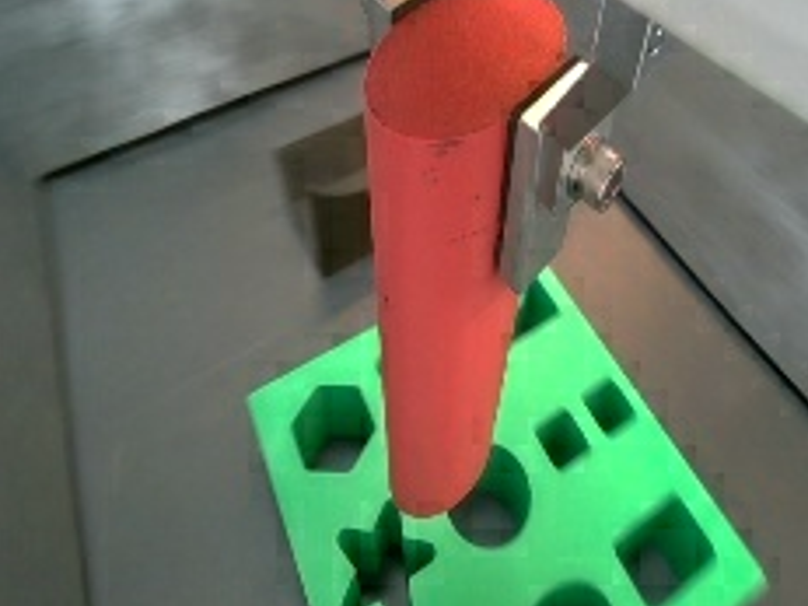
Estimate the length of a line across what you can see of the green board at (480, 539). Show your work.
Actual size ≈ 23.4 cm
Endpoints: (307, 596), (690, 471)
Size in the image = √((690 - 307)² + (596 - 471)²) = 403 px
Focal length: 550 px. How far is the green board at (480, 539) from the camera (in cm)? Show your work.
Distance = focal length × actual size / size in the image = 550 × 23.4 / 403 = 31.9 cm
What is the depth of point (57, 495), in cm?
35.8
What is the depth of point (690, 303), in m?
0.471
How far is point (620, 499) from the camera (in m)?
0.327
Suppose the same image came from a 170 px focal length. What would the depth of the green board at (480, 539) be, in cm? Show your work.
Distance = focal length × actual size / size in the image = 170 × 23.4 / 403 = 9.9 cm
